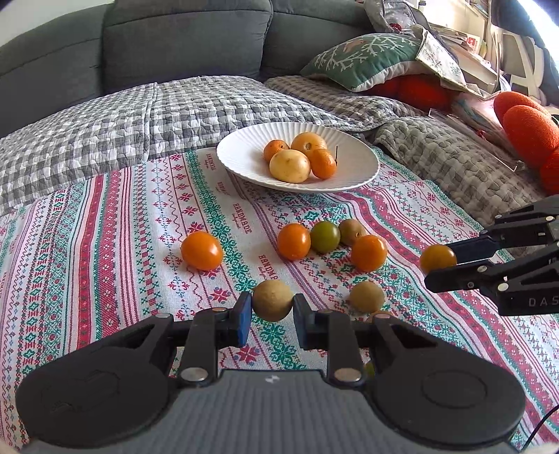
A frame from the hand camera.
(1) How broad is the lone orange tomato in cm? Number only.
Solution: 3.8
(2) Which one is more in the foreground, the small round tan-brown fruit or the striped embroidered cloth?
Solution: small round tan-brown fruit
